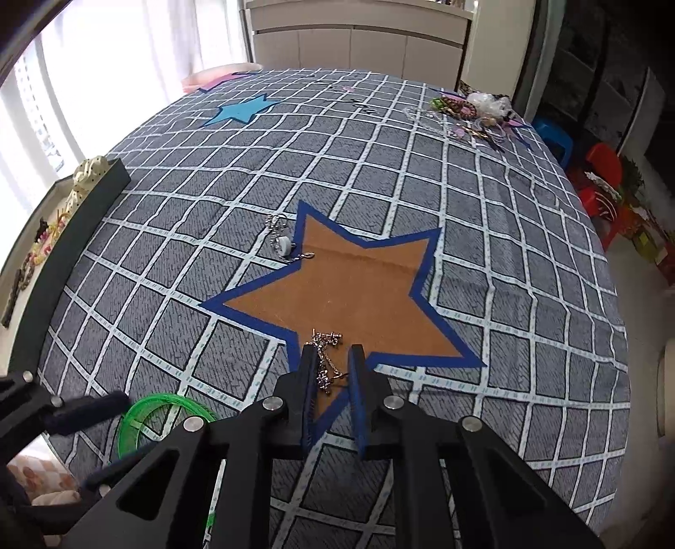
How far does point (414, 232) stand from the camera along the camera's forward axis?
175mm

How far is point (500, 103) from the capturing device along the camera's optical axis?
261 mm

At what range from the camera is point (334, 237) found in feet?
0.562

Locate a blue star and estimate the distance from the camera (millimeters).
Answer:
(243, 111), 299 millimeters

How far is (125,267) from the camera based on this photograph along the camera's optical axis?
0.532 ft

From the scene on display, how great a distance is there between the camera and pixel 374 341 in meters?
0.136

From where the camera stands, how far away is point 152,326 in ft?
0.449

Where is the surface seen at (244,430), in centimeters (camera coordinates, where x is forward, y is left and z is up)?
(6.6, 2.5, -4.2)

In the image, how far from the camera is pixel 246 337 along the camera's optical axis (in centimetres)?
13.7

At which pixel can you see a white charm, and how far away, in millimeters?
(282, 243), 158 millimeters

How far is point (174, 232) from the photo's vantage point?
0.579ft

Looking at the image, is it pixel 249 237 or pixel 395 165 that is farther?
pixel 395 165

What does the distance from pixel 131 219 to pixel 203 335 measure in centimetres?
16.0

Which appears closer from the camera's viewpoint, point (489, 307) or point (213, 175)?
point (489, 307)

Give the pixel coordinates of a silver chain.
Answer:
(326, 359)

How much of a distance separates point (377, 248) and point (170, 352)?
14.6 cm

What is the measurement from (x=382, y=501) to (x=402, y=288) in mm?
121

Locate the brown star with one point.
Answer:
[350, 292]

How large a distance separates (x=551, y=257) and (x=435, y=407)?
0.582 feet

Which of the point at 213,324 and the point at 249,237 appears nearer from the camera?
the point at 213,324

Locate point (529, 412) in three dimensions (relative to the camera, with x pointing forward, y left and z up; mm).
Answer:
(108, -119, -75)
